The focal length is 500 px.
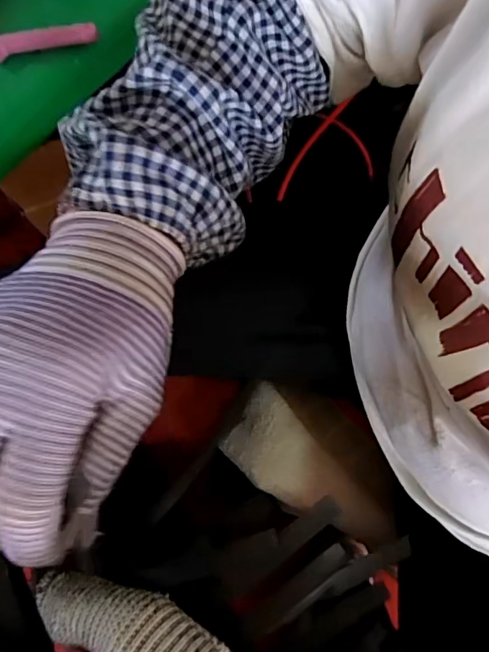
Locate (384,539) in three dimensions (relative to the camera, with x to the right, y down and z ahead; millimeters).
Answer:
(145, 216, 491)

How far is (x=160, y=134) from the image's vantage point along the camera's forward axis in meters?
0.239

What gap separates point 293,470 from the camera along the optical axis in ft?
1.758

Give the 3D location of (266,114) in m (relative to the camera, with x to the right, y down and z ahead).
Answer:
(0.014, -0.112, 0.269)

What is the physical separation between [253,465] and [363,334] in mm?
233

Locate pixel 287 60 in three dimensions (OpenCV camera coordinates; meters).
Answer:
(0.026, -0.146, 0.280)

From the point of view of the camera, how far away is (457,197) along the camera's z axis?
229mm

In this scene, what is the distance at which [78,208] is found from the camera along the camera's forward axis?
233 millimetres

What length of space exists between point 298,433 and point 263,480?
62 millimetres

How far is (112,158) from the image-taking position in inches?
8.60

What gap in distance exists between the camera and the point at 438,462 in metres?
0.336

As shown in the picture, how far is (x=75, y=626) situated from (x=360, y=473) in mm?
379

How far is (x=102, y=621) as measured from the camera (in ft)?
0.587

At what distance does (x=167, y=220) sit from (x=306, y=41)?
13.6cm

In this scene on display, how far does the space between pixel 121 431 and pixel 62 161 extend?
0.691 m

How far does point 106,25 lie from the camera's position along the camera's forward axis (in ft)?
1.578

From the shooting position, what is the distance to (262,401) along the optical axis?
1.906ft
